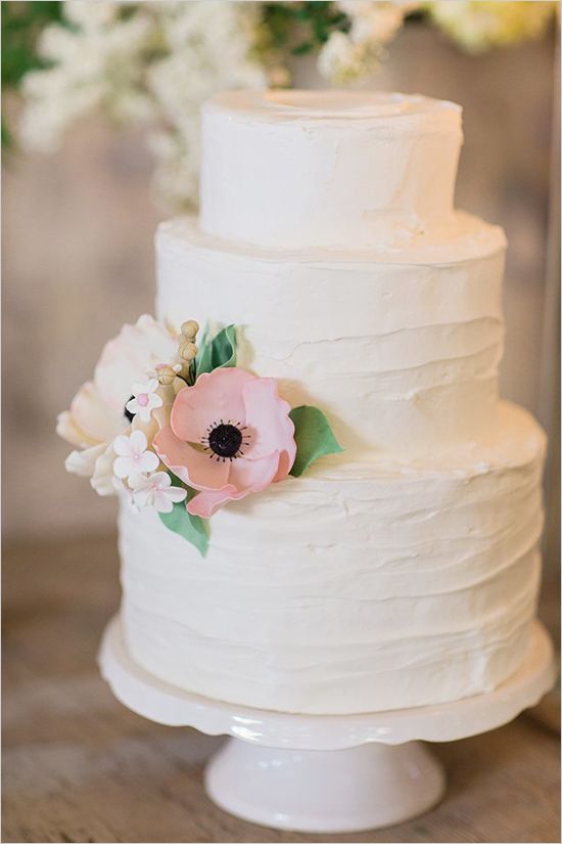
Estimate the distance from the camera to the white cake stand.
Roughly 105.8 cm.

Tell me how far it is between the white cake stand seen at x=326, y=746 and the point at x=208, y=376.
Roughly 22.3 cm.

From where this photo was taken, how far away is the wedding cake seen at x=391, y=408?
Roughly 106.7 cm.

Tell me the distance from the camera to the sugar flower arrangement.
Roughly 104.8 cm.

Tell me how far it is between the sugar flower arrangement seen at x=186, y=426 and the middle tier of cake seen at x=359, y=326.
Roughly 11.4 cm.

